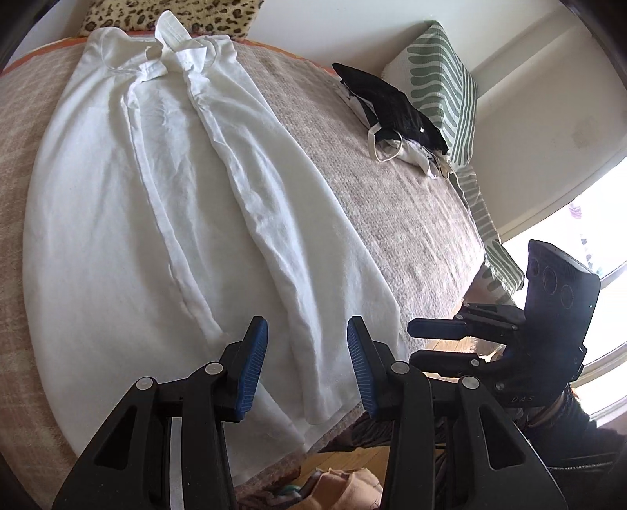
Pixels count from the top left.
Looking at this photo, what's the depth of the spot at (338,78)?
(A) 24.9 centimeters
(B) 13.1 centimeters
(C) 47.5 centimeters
(C)
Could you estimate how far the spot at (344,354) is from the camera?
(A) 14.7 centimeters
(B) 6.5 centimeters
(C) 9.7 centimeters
(A)
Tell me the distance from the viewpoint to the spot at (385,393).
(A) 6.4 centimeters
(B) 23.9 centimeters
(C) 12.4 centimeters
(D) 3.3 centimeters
(A)
